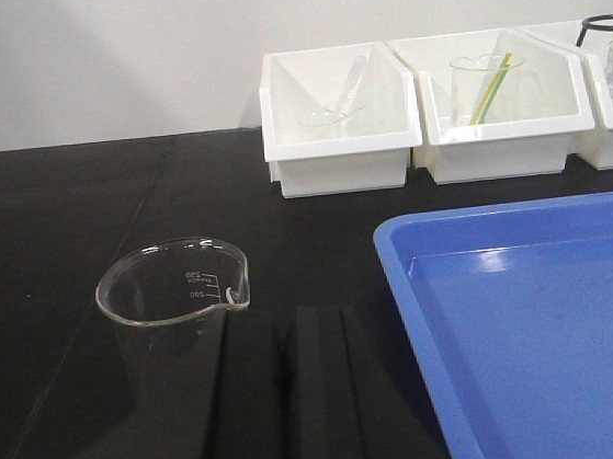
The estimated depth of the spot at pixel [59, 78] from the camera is 756 mm.
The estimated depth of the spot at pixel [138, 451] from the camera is 69 mm.
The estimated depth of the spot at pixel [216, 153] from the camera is 707 mm.
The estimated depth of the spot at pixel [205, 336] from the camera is 102 mm.
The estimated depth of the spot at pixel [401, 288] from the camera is 364 mm.
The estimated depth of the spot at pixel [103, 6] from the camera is 713 mm.
